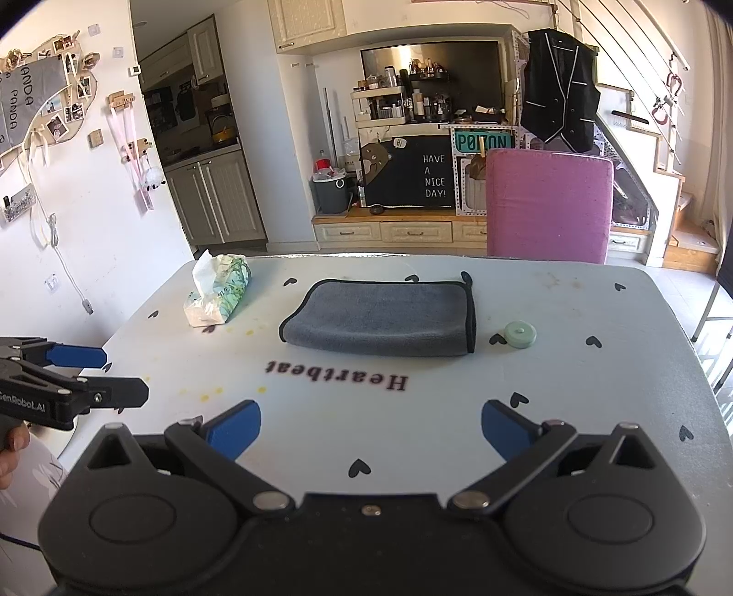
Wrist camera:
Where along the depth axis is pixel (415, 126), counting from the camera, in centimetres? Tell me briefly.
The camera sees pixel (415, 126) at a depth of 182.5cm.
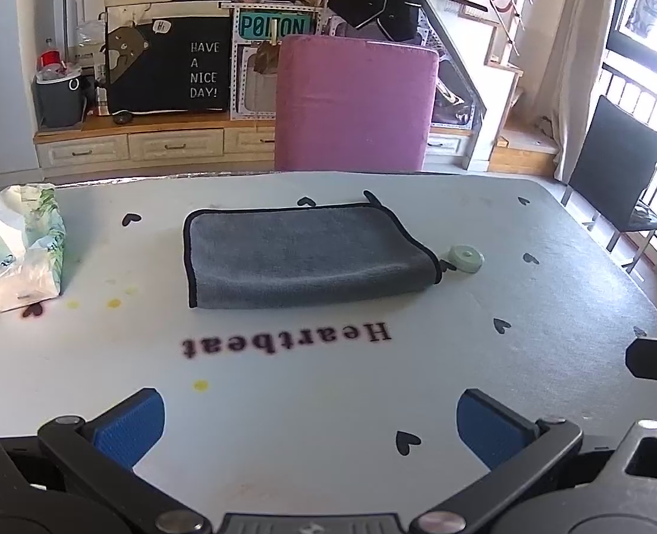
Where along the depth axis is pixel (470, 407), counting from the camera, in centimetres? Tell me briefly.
The camera sees pixel (470, 407) at a depth of 13.1cm.
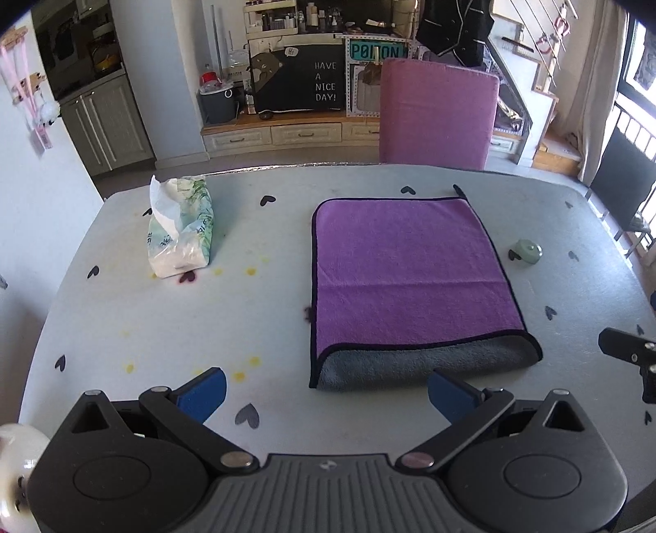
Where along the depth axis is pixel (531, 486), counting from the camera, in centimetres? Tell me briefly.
The camera sees pixel (531, 486) at a depth of 4.4cm.
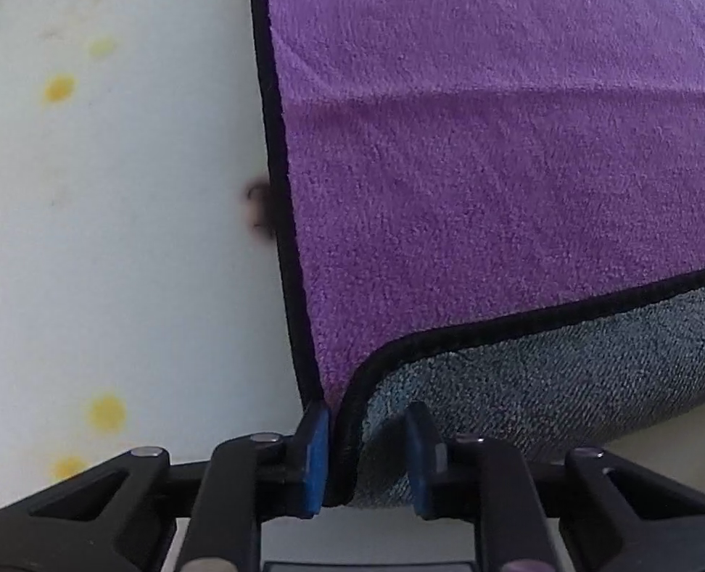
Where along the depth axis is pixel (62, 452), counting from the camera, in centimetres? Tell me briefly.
The camera sees pixel (62, 452) at a depth of 16.0cm.
